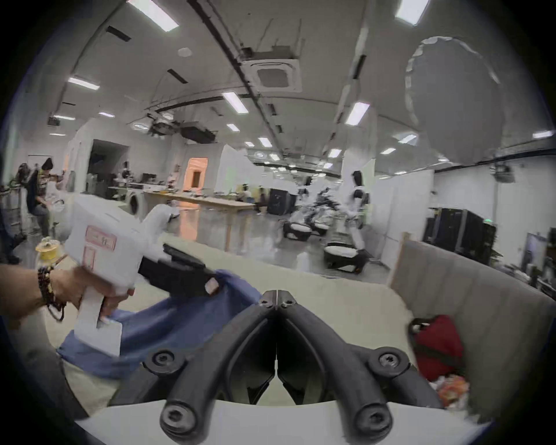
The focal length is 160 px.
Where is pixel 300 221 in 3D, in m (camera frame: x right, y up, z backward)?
(0.563, 0.032, -4.118)

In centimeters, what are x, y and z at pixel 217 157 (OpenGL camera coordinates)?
(-273.4, 293.5, -674.2)

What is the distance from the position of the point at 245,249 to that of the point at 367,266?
221.3cm

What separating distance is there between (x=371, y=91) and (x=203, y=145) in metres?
7.398

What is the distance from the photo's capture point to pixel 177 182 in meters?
6.873

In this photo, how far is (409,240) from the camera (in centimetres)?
77.6

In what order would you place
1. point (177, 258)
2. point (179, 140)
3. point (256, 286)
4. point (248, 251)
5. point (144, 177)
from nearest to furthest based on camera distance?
point (177, 258)
point (256, 286)
point (248, 251)
point (144, 177)
point (179, 140)

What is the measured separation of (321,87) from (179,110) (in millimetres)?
6169

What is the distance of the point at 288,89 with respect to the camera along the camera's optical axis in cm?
273.3

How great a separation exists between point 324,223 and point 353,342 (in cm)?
467.7

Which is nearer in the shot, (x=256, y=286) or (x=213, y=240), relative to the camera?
(x=256, y=286)

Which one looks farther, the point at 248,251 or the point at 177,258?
the point at 248,251

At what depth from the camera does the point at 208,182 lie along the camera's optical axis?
693.0 cm

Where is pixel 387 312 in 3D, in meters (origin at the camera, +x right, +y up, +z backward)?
(0.515, -0.420, -0.583)

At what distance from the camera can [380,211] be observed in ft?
10.626

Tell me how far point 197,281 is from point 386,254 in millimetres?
3327

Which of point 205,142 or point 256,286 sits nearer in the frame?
point 256,286

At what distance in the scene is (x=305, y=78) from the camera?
408.7cm

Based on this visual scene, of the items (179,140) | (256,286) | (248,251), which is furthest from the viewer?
(179,140)

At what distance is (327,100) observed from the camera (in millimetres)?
5081

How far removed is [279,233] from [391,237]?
276.0cm

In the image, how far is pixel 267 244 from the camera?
3.275 meters

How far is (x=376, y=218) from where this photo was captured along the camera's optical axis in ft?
11.119
